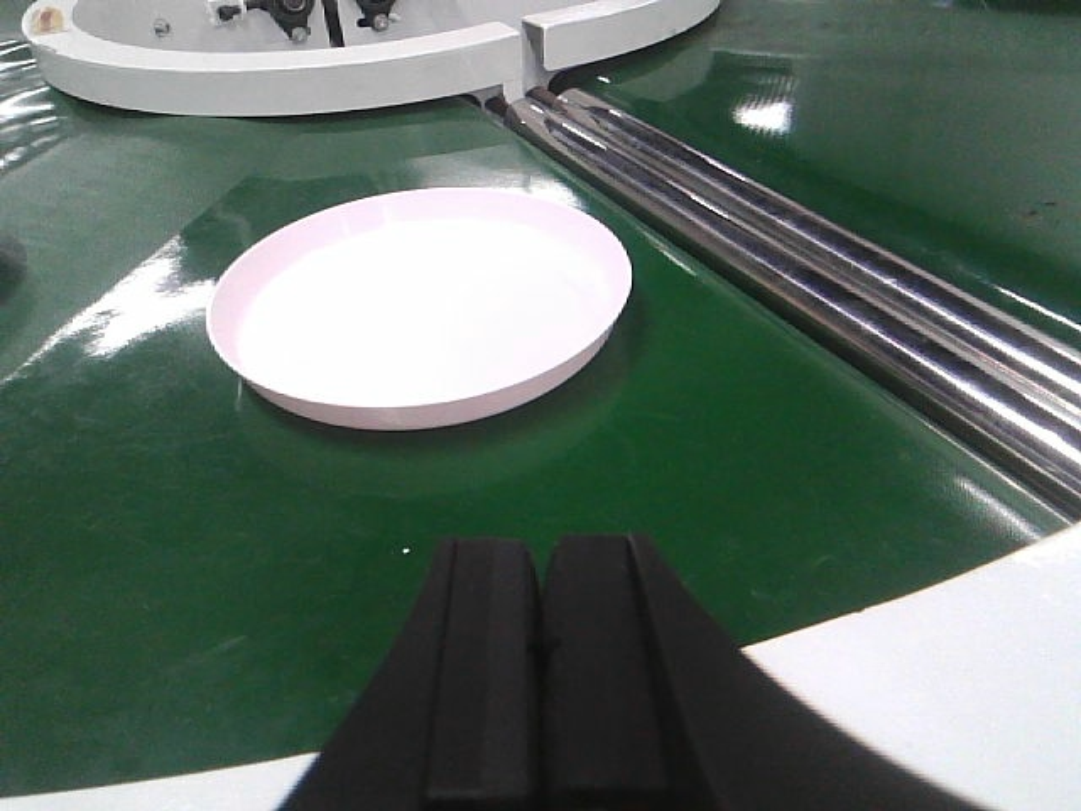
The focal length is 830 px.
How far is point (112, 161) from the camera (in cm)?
55.4
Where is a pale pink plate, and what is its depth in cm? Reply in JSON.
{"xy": [426, 308], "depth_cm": 38.8}
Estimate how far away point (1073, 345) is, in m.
0.352
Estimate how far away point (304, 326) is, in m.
0.380
